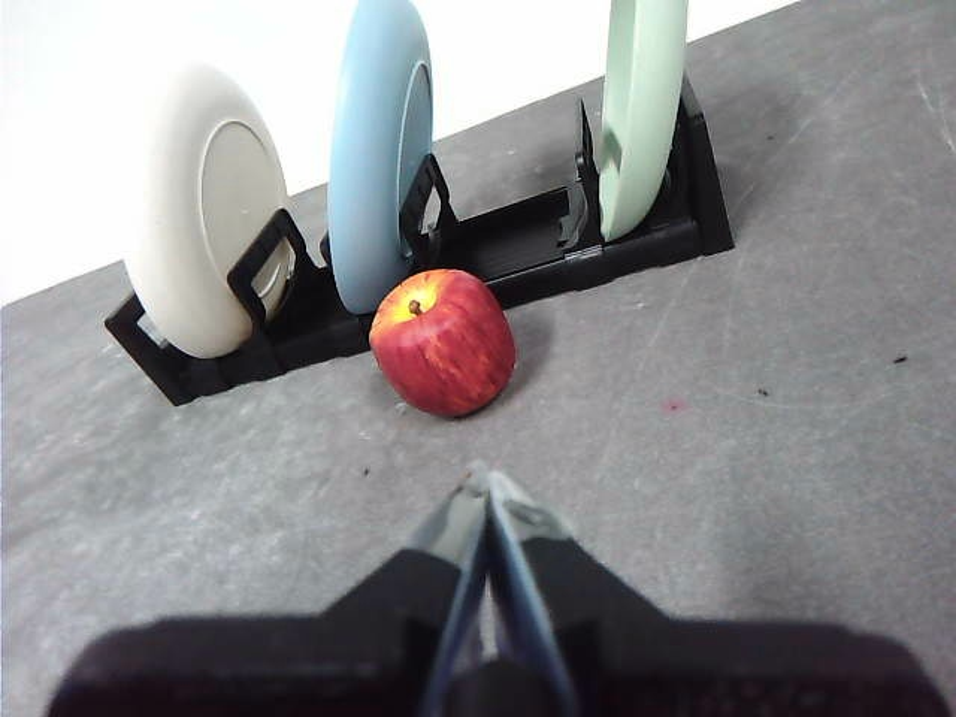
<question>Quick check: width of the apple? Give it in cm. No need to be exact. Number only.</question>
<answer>7</answer>
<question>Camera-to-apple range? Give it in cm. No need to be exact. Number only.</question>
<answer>31</answer>
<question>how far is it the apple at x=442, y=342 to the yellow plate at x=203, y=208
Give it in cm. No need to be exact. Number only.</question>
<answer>19</answer>
